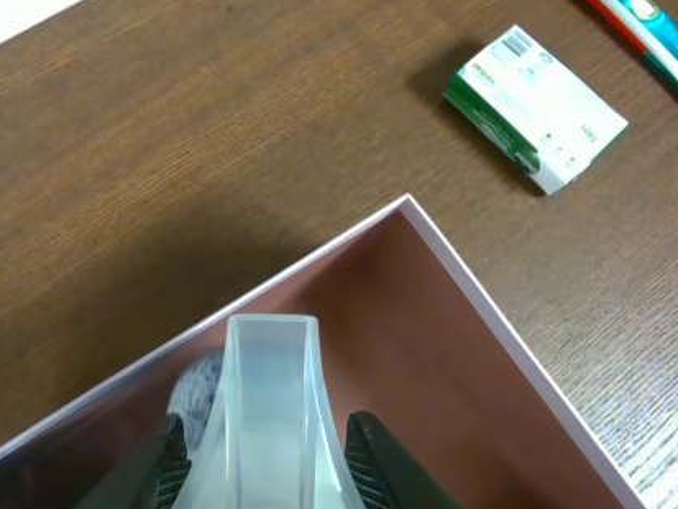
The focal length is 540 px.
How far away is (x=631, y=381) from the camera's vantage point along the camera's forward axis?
30.4 cm

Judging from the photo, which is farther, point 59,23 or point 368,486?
point 59,23

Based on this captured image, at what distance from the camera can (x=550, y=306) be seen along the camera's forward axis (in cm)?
30.9

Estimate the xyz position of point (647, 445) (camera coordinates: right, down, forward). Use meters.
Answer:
(0.158, 0.099, 0.295)

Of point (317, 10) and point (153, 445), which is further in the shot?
point (317, 10)

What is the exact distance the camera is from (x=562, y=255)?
318 mm

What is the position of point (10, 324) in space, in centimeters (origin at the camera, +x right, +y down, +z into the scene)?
(-16.7, 3.6, 25.3)

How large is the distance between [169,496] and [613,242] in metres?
0.31

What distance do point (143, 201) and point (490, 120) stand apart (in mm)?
201

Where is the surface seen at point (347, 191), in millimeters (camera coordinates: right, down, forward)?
(4, -36, 309)

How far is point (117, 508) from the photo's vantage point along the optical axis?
0.194 feet

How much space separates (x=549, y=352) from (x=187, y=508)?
26.1cm

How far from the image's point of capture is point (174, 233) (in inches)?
11.08

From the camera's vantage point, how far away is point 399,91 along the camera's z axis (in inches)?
13.12

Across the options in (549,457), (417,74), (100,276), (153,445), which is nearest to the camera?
(153,445)

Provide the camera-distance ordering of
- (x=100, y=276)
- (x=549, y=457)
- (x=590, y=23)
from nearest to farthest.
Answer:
(x=549, y=457), (x=100, y=276), (x=590, y=23)

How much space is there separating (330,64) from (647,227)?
8.26 inches

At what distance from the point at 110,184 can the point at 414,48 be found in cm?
20.5

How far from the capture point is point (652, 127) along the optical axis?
1.158 feet

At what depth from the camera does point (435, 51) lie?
345 millimetres

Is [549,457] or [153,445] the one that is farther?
[549,457]

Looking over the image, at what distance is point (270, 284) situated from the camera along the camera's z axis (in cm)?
19.6

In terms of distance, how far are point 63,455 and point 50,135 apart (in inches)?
6.82
